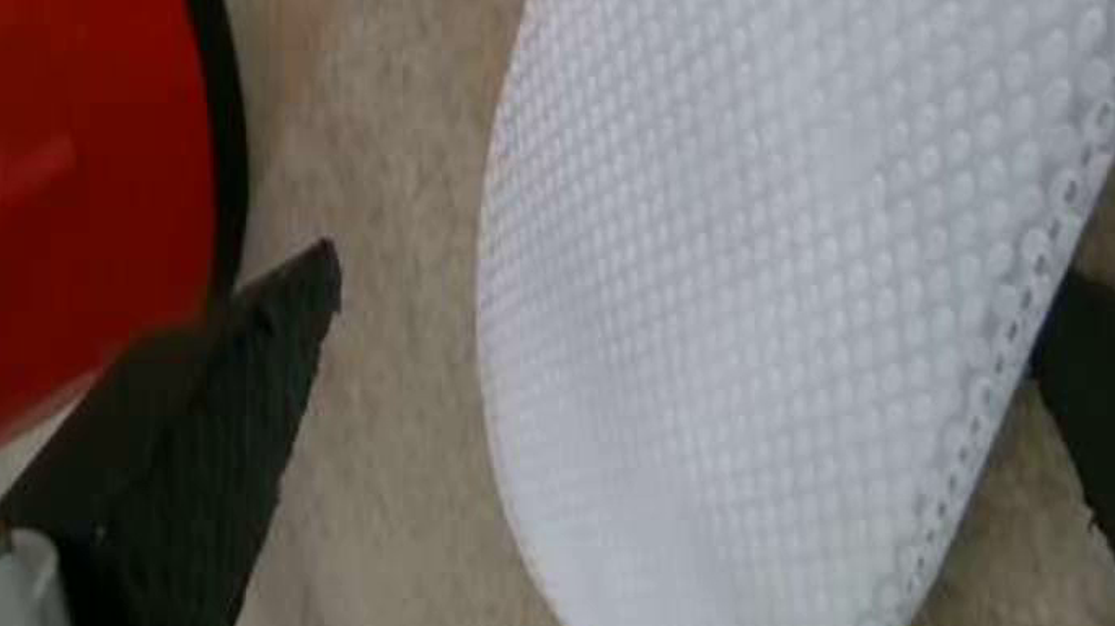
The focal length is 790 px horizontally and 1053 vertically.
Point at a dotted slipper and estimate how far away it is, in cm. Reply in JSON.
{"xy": [827, 176], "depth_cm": 12.4}
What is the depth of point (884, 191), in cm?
11.8
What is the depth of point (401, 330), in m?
0.24
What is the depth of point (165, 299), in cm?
27.6
